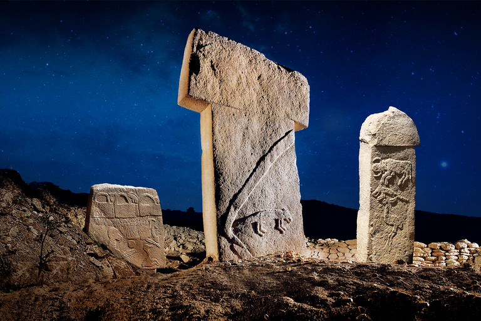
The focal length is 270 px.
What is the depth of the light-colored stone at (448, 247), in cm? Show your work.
Endpoints: (441, 246), (455, 246)
Real size ≈ 26.3 cm
Apparent size = 455 − 441 = 14 px
Depth = focal length × real size / apparent size = 270 × 26.3 / 14 = 507.2 cm
